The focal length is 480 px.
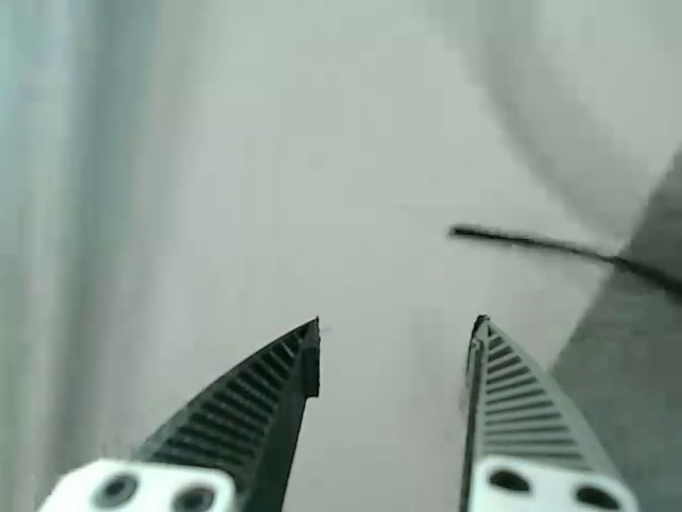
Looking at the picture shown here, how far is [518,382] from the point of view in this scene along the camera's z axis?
0.097 m

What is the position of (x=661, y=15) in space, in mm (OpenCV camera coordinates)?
(126, -95, 188)

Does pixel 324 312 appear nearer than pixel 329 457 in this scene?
Yes

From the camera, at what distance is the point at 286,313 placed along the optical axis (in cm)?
25.9

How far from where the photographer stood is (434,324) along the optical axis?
25.0 centimetres

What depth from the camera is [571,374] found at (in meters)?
0.221

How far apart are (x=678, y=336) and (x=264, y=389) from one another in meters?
0.157

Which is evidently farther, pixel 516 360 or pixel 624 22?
pixel 624 22

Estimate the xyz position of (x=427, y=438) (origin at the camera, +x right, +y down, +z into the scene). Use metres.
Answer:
(0.051, 0.107, 0.286)

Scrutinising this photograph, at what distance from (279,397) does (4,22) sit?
0.753 ft

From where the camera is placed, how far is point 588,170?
21.4 cm

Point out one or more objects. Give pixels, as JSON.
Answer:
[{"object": "thin black cable", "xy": [533, 243]}]

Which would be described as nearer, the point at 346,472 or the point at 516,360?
the point at 516,360

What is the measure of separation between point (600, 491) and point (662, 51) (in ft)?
0.628

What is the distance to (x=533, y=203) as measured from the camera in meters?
0.221

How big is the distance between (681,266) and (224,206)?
19.7 centimetres

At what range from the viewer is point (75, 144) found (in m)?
0.242

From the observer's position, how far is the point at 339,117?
21.0 centimetres
